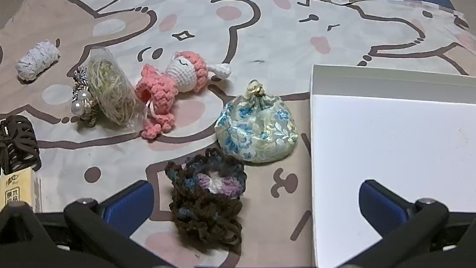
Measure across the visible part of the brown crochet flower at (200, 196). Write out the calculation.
Actual span ≈ 6.4 cm
Endpoints: (171, 194), (241, 200)
Span in the image = √((241 - 171)² + (200 - 194)²) = 70 px
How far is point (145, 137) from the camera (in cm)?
35.4
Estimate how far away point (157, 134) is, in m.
0.364
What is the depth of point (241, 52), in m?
0.472
